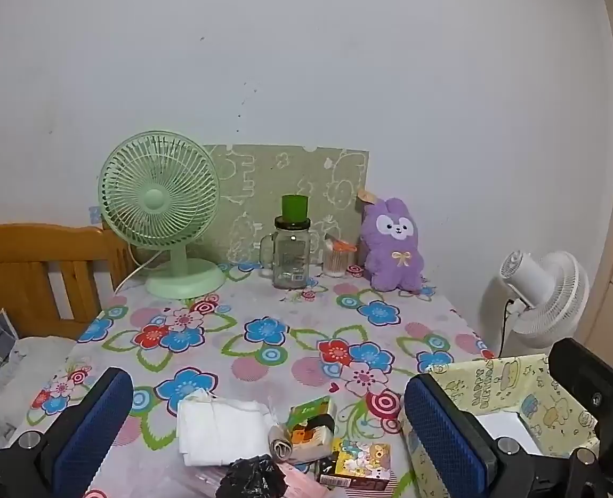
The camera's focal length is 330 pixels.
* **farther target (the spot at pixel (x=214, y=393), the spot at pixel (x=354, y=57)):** spot at pixel (x=354, y=57)
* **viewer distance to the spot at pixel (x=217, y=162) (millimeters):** 708
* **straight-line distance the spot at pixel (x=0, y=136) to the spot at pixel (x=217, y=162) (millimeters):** 655
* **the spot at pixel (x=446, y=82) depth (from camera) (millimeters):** 700
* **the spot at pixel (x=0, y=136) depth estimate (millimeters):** 567
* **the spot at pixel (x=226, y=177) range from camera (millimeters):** 722
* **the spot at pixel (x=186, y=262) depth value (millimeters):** 660
